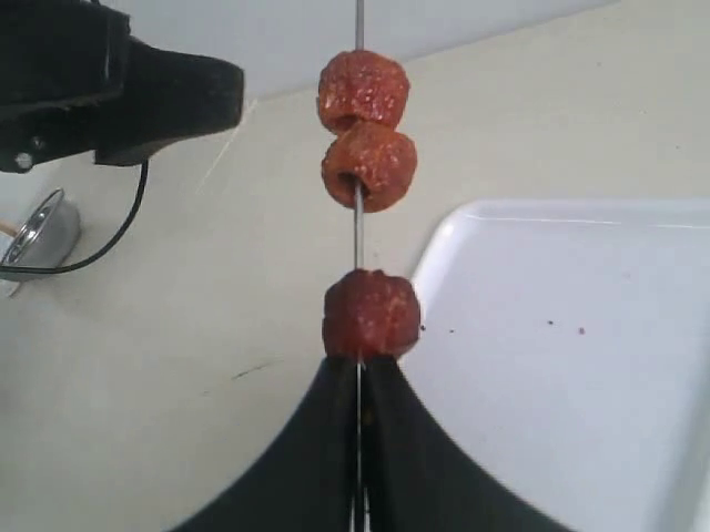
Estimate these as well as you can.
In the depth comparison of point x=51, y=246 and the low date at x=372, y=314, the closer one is the low date at x=372, y=314.
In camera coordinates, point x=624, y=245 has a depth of 286 millimetres.
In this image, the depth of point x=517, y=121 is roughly 403 millimetres.
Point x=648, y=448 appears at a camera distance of 227 millimetres.
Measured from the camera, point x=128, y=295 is 770 millimetres away.
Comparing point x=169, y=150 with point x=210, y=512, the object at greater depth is point x=169, y=150.
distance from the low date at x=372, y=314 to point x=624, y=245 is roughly 224 millimetres
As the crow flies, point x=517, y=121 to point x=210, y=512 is 385 millimetres.
